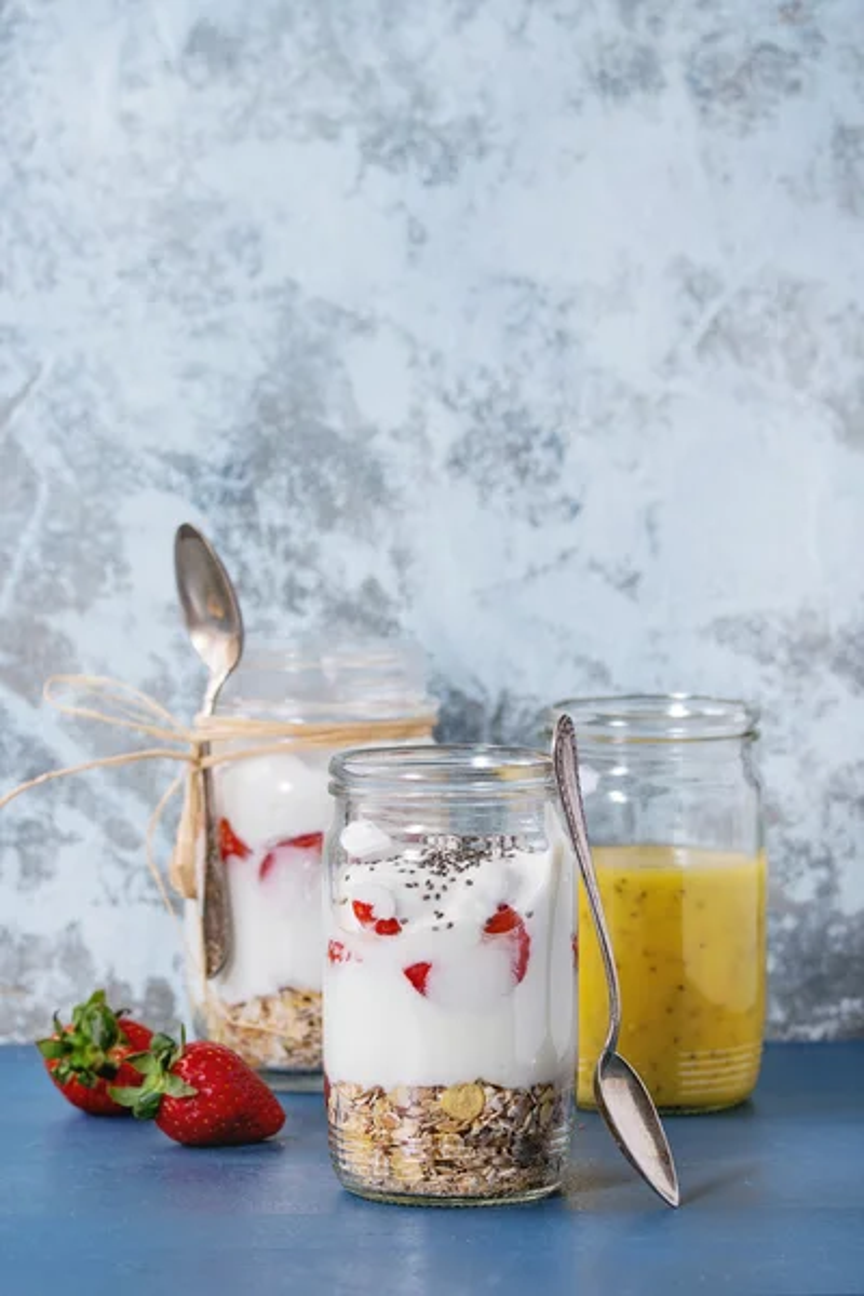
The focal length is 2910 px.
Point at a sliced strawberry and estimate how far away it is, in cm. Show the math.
Location: (515, 934)
Endpoints: (500, 906), (523, 977)
Span in pixels = √((523 − 500)² + (977 − 906)²) = 75 px
True span ≈ 2.0 cm
Depth = focal length × true span ÷ span in pixels = 2910 × 2.0 ÷ 75 = 77.6 cm
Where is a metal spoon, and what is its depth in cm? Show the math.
Location: (610, 1065)
Endpoints: (558, 720), (670, 1204)
Span in pixels = √((670 − 558)² + (1204 − 720)²) = 497 px
True span ≈ 13.3 cm
Depth = focal length × true span ÷ span in pixels = 2910 × 13.3 ÷ 497 = 77.9 cm
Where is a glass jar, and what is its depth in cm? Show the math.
Location: (450, 975)
Endpoints: (446, 750), (450, 1204)
Span in pixels = √((450 − 446)² + (1204 − 750)²) = 454 px
True span ≈ 11.8 cm
Depth = focal length × true span ÷ span in pixels = 2910 × 11.8 ÷ 454 = 75.6 cm
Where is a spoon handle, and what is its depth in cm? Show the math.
Location: (584, 862)
Endpoints: (562, 716), (614, 1048)
Span in pixels = √((614 − 562)² + (1048 − 716)²) = 336 px
True span ≈ 9.0 cm
Depth = focal length × true span ÷ span in pixels = 2910 × 9.0 ÷ 336 = 77.9 cm
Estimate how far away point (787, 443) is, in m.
0.946
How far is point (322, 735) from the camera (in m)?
0.877
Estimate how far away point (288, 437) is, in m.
0.946
